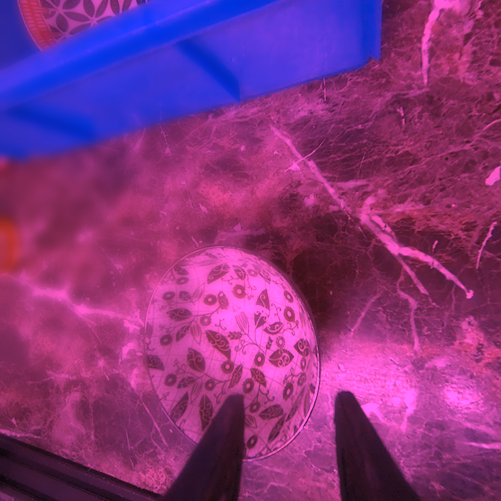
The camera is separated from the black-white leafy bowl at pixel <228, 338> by 217 mm.
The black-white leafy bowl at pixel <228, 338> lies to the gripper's left.
